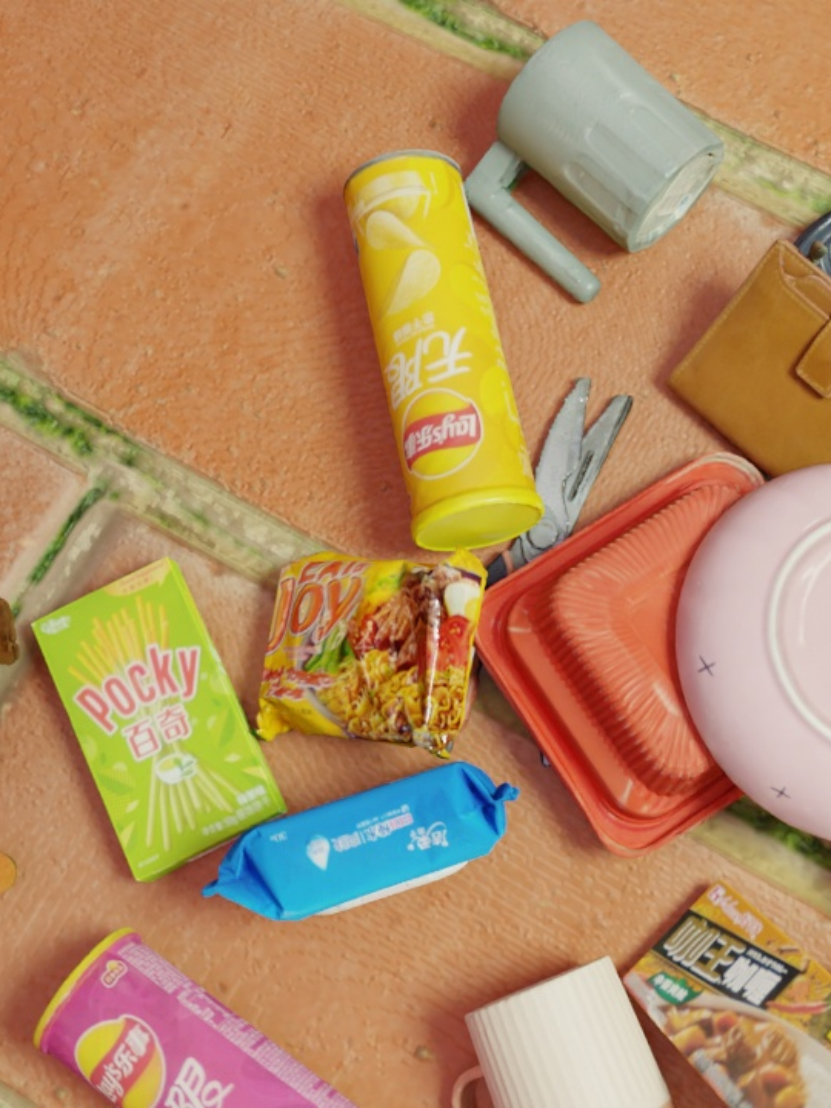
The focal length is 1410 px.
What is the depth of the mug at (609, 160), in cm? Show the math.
Edges: (511, 82), (671, 230)
Actual span parallel to the image plane ≈ 12.3 cm
Apparent span = sqrt((671 - 511)^2 + (230 - 82)^2) = 218 px
Depth = focal length * actual span / apparent span = 1410 * 12.3 / 218 = 79.6 cm
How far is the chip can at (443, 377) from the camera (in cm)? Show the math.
Edges: (402, 152), (483, 547)
Actual span parallel to the image plane ≈ 22.0 cm
Apparent span = sqrt((483 - 402)^2 + (547 - 152)^2) = 403 px
Depth = focal length * actual span / apparent span = 1410 * 22.0 / 403 = 77.0 cm
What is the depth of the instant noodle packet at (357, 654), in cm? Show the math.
Edges: (263, 658), (474, 657)
Actual span parallel to the image plane ≈ 11.0 cm
Apparent span = sqrt((474 - 263)^2 + (658 - 657)^2) = 211 px
Depth = focal length * actual span / apparent span = 1410 * 11.0 / 211 = 73.5 cm
